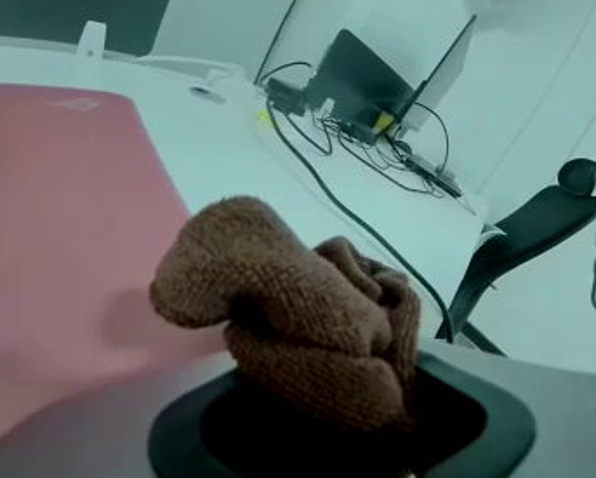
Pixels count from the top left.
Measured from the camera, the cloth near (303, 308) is 69 millimeters away.
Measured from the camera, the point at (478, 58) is 1062 millimeters away.
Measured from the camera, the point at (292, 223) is 234 millimeters away.
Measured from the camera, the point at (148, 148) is 215 millimeters away.
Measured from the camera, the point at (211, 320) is 77 millimeters away.
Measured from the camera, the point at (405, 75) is 968 millimeters away.
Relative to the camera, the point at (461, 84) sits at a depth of 1166 millimeters.
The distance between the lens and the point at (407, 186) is 539 millimeters.
